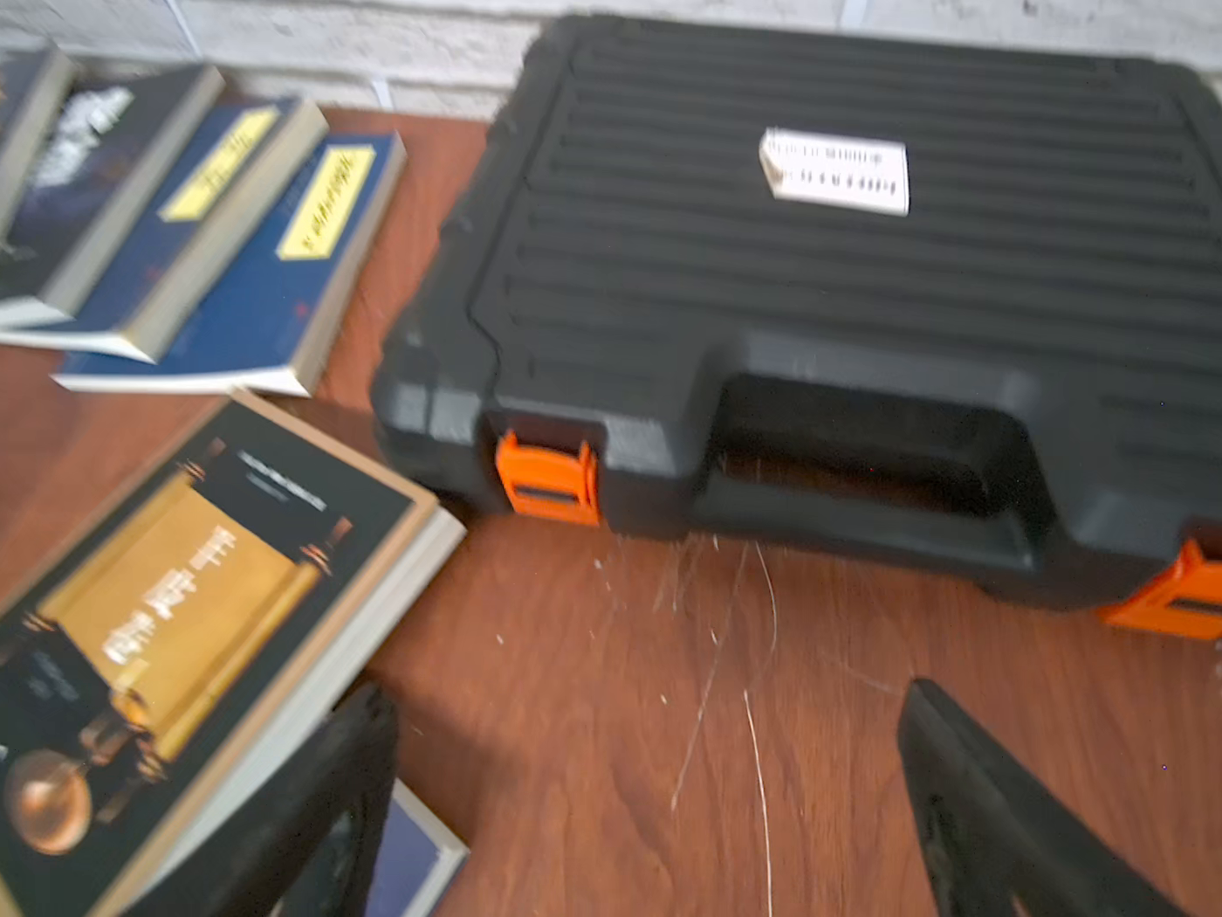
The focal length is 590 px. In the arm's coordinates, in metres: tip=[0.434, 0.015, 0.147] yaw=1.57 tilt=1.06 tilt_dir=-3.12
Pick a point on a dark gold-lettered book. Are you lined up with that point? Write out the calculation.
Dark gold-lettered book: at (76, 748)
Going straight down, the gripper lands at: (673, 775)
Offset right in the picture ≈ -0.199 m
Offset up in the picture ≈ 0.004 m
Picture right, in the arm's axes = (cos(yaw), sin(yaw)) = (cos(1.57), sin(1.57)) = (0.001, 1.000)
Picture up, in the arm's axes = (-sin(yaw), cos(yaw)) = (-1.000, 0.001)
Move = offset right * picture right + offset up * picture up = -0.199 * (0.001, 1.000) + 0.004 * (-1.000, 0.001) = (-0.004, -0.199) m
Goal = tip + move = (0.434, 0.015) + (-0.004, -0.199) = (0.430, -0.184) m
Distance to move = sqrt((-0.004)^2 + (-0.199)^2) = 0.199 m
Lined up (within 0.02 m)? 0.199 >= 0.02, so no
